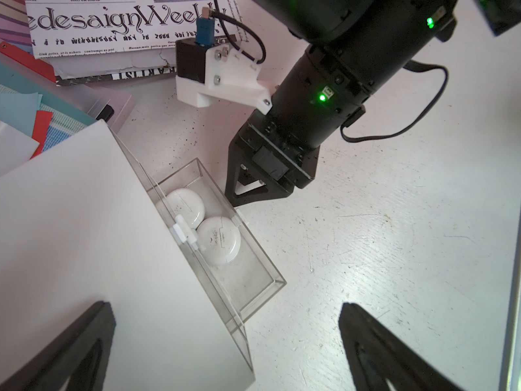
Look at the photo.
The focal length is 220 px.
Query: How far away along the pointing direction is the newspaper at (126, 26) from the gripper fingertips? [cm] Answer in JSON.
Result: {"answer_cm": 26.2}
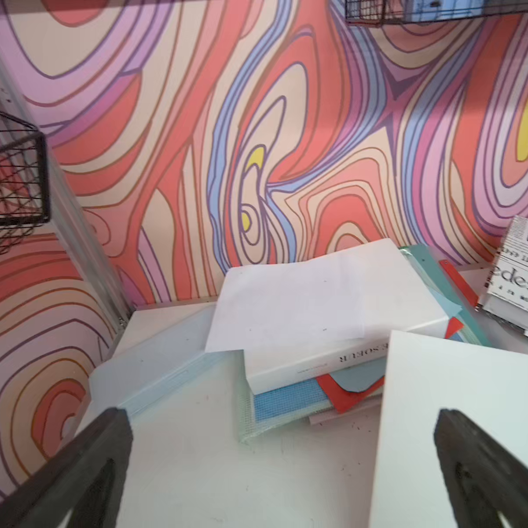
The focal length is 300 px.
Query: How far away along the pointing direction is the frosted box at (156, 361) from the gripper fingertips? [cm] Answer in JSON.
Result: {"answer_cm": 25.2}
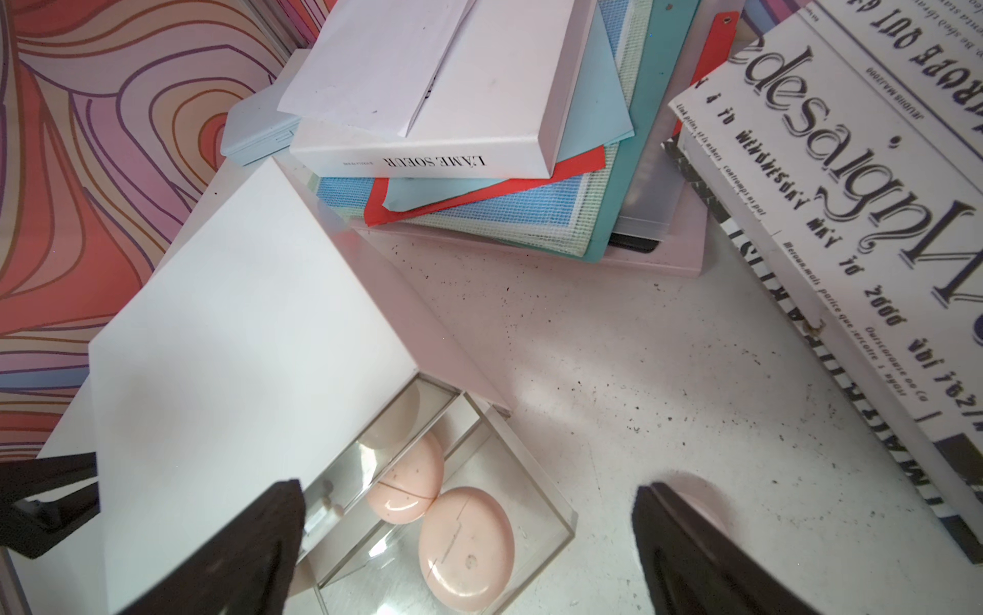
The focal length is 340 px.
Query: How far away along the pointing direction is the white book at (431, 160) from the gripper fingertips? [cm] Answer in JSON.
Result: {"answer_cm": 24.3}
